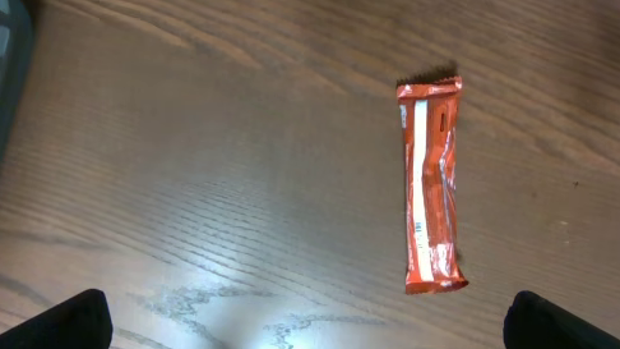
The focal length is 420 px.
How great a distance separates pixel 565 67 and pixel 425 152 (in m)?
0.144

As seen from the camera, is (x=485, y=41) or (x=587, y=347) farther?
(x=485, y=41)

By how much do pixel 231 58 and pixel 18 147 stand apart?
197 mm

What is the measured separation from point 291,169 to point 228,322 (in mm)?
147

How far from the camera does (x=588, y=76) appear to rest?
35.5cm

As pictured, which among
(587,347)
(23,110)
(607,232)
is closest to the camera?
(587,347)

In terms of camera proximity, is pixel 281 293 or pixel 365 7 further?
pixel 281 293

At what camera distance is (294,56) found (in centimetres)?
34.6

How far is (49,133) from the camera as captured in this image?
346 mm

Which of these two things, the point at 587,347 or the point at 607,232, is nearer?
the point at 587,347

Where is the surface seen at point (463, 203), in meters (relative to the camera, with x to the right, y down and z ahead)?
(0.134, 0.026, 0.364)

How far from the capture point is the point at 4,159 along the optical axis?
347mm

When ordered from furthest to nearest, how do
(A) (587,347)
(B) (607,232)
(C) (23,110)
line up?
(B) (607,232) > (C) (23,110) > (A) (587,347)

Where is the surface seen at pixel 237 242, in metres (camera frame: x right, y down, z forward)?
(-0.063, 0.058, 0.360)

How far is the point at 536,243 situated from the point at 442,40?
0.648 feet

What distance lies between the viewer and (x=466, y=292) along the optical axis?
372 mm

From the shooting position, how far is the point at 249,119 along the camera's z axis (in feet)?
1.148

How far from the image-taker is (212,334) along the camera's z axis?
36.8 centimetres

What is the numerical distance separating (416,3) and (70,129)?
0.310m

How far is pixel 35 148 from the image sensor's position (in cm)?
34.7

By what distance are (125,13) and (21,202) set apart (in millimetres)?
185

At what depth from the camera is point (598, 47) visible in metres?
0.353

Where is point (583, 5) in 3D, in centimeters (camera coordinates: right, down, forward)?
(23.3, -14.4, 34.9)
